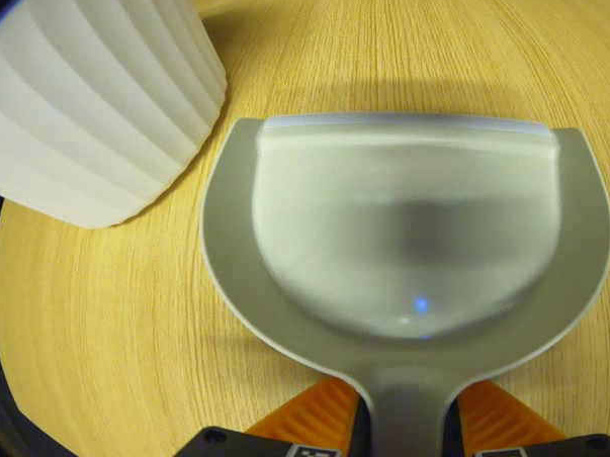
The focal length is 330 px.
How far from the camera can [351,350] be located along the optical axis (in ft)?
0.446

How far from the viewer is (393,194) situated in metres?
0.172

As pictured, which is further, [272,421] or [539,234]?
[539,234]

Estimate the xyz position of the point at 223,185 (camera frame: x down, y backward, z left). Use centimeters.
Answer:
(-2.6, -17.5, 4.6)

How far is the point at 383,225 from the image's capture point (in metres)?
0.169

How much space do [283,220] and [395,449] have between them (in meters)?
0.141

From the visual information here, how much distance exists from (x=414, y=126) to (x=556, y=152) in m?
0.090

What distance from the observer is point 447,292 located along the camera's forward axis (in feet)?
0.488

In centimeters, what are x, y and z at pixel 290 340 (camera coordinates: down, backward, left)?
(5.6, -13.7, 0.9)

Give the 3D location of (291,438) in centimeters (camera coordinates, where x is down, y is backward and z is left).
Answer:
(7.8, -8.7, 1.1)

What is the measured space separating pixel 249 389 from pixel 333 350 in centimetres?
5.7

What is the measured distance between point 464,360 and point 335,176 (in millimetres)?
129

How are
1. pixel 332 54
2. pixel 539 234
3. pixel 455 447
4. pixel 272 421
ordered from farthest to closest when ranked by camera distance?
pixel 332 54, pixel 539 234, pixel 272 421, pixel 455 447

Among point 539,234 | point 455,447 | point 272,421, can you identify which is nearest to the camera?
point 455,447

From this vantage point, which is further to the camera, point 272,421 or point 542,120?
point 542,120

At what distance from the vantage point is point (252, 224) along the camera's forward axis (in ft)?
0.614

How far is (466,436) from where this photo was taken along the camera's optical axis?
73mm

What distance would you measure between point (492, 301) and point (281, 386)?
11.9 centimetres

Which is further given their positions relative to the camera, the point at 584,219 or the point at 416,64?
the point at 416,64

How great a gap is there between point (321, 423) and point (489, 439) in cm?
5.8

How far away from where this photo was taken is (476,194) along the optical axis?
15.8 cm

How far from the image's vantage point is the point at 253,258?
0.175 metres

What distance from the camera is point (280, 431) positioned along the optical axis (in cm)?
9.2
